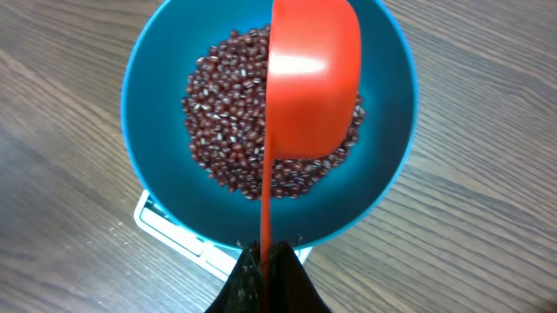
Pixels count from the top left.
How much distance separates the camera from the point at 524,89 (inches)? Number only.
9.2
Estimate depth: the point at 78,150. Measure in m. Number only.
0.283
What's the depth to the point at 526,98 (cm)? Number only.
23.2
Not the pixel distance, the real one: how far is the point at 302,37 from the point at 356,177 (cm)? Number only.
11.1
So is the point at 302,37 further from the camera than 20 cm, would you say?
no
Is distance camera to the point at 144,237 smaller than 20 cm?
no
